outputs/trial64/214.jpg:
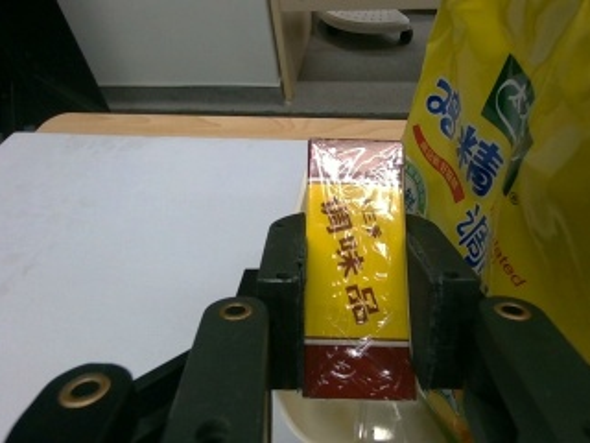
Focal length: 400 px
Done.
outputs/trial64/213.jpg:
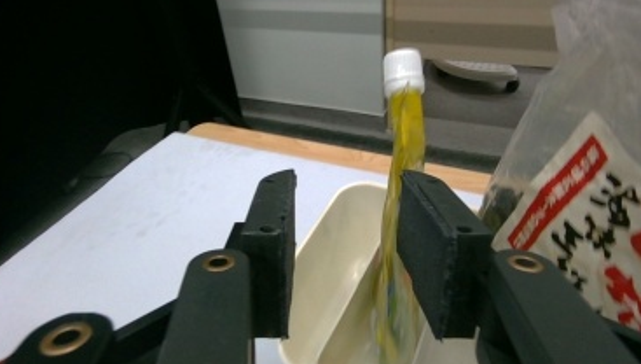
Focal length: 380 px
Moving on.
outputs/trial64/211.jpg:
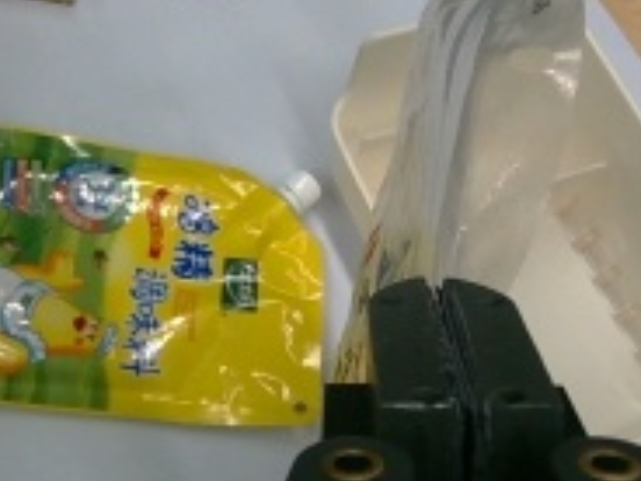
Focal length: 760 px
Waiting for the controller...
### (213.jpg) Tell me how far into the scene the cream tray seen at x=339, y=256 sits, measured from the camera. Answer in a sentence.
The camera is 31.7cm from the cream tray seen at x=339, y=256.

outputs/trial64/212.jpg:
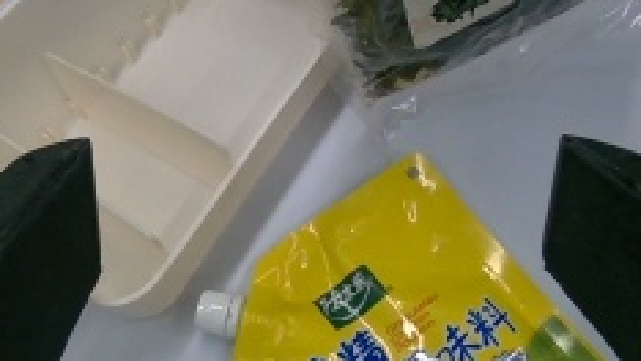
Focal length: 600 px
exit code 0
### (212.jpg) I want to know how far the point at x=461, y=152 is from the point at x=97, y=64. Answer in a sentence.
It's about 22.2cm.

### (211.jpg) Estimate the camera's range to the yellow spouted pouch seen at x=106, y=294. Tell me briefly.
About 38.4cm from the camera.

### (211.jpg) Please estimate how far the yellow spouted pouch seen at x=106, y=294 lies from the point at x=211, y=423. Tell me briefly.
Straight line: 8.4cm.

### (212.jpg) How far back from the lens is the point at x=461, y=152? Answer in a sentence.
I'd estimate 33.6cm.

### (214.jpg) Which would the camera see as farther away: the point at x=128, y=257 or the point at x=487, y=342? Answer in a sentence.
I'd go with the point at x=128, y=257.

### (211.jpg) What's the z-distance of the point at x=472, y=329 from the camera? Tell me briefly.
Around 9.4cm.

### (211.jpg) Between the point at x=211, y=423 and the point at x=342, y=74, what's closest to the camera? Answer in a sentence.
It looks like the point at x=211, y=423 is nearer.

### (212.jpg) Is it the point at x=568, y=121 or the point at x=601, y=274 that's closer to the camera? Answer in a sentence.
The point at x=601, y=274 is the nearer one.

